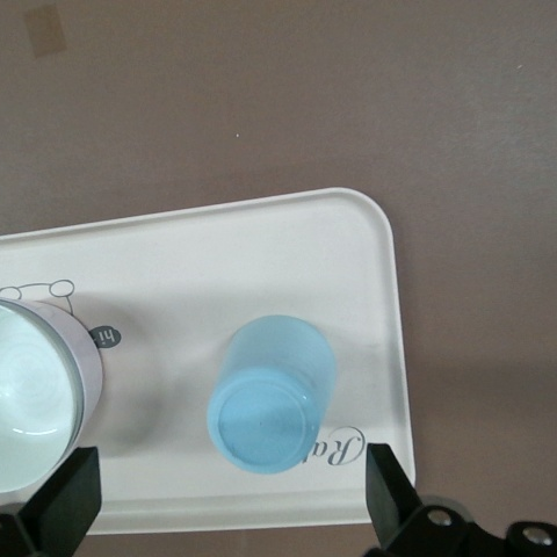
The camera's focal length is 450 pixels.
Q1. What's the distance from my viewpoint to the tray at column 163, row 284, in centimetres? Answer in JSON.
A1. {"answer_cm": 30.3}

Q2. Question for the scene: gripper goes 8 cm ahead in its facing direction — is the light blue cup still beyond it? Answer in JSON.
A2. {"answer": false}

Q3. Please give the horizontal and the vertical move that line up the jaws with the tray. I need it in centimetres. Answer in JSON. Positive means right and up.
A3. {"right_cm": -5.8, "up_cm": 4.9}

Q4. Tell me the sideways distance I'd have to cover to line up with the light blue cup. I need it in centimetres. Answer in JSON. Use signs: + is right.
A4. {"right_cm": 1.4}

